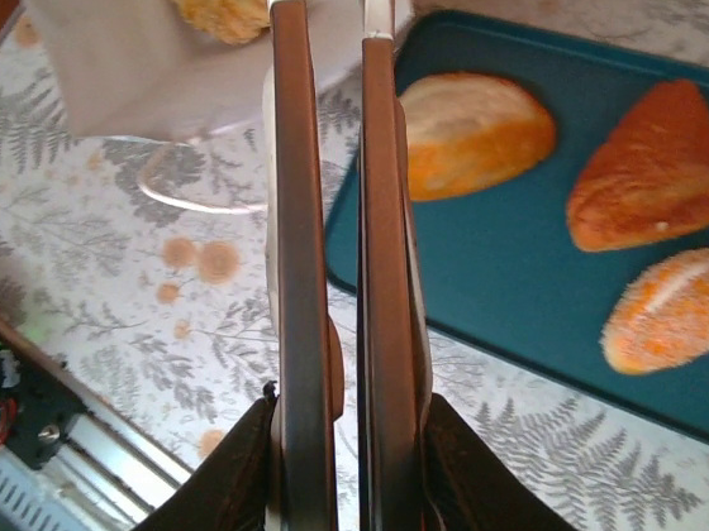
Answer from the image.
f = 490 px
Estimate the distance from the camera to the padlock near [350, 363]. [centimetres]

I can't answer that: there isn't a padlock in the photo.

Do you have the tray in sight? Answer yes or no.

Yes.

